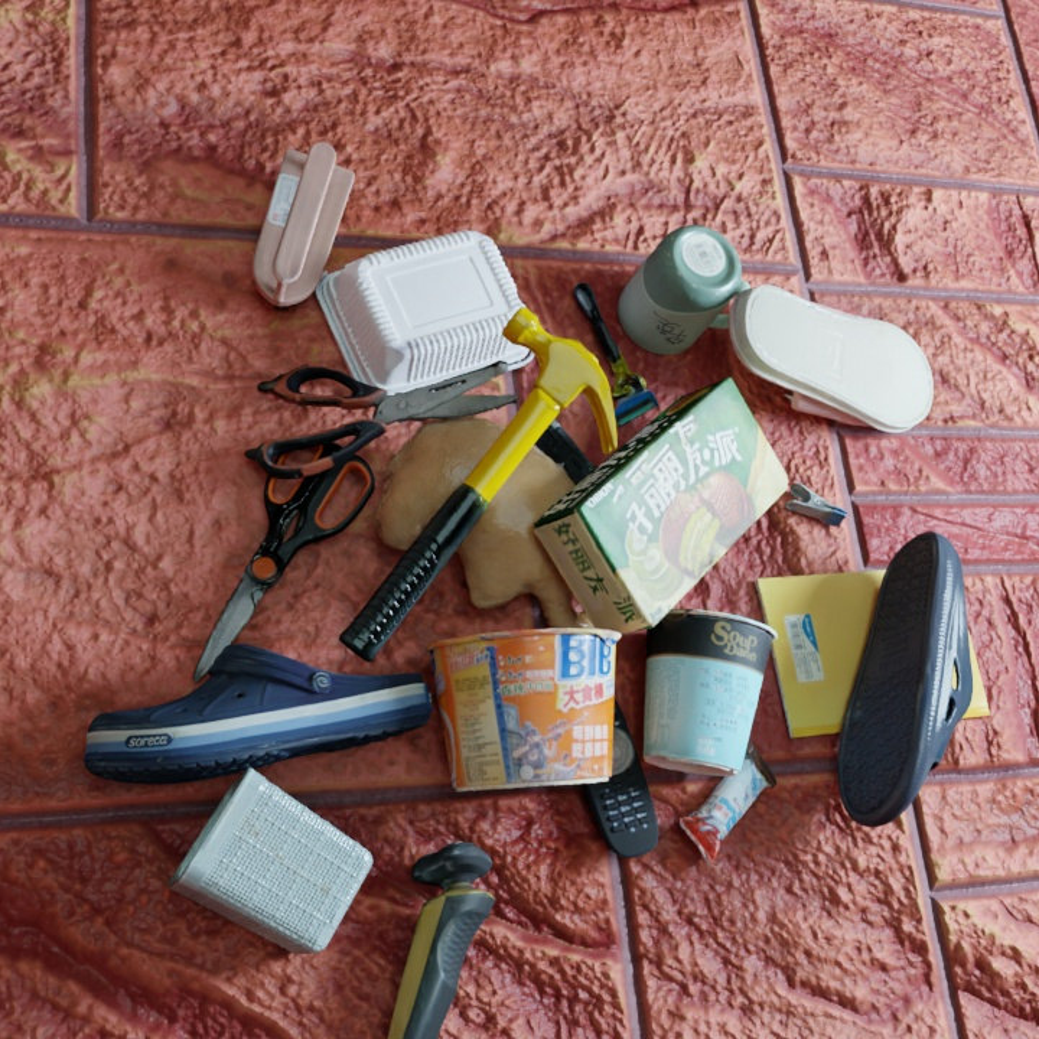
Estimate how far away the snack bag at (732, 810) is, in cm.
108.8
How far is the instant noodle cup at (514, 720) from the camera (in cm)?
100.5
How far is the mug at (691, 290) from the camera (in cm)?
120.3
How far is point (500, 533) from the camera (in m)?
1.05
